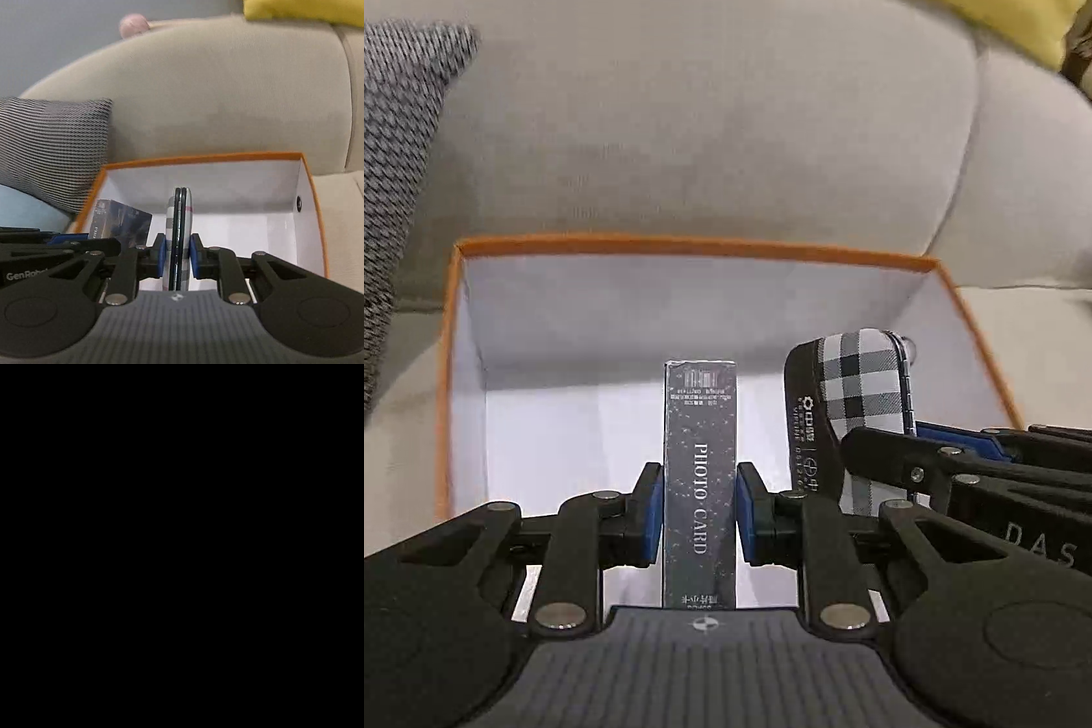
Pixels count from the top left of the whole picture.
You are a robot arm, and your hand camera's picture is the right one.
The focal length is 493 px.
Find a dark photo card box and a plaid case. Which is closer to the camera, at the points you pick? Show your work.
Dark photo card box: at (700, 471), depth ≈ 12.2 cm
Plaid case: at (865, 380), depth ≈ 16.6 cm
Depths: 12.2 < 16.6
Closer: dark photo card box
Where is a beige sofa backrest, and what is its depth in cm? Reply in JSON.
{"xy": [703, 107], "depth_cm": 30.2}
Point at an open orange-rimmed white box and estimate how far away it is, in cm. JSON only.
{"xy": [703, 244], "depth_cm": 23.3}
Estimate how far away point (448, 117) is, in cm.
24.3
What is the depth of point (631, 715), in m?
0.043
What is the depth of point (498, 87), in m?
0.245
